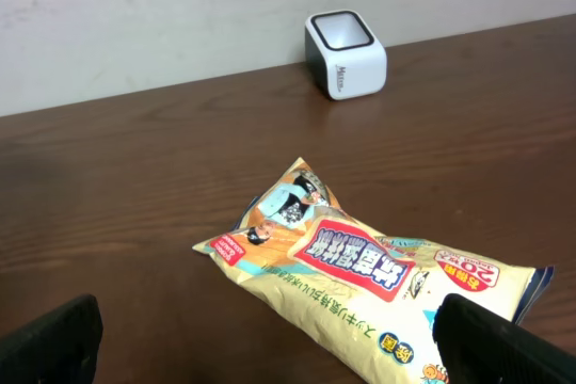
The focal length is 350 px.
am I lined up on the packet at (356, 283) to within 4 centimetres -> no
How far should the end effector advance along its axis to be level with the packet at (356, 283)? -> About 100 millimetres along the axis.
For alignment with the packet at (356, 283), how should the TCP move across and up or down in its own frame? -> It's 60 millimetres to the right and 75 millimetres down in the gripper's frame.
